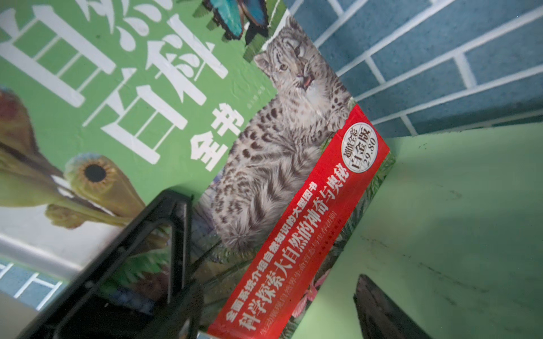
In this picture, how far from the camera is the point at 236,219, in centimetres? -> The point at 236,219 sits about 11.4 centimetres away.
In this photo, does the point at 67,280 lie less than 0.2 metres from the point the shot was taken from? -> Yes
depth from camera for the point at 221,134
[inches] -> Depth: 4.3 inches.
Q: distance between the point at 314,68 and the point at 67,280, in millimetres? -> They're about 168 millimetres apart.
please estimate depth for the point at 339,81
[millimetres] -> 137 millimetres or so.
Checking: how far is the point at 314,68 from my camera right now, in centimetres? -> The depth is 12.8 centimetres.
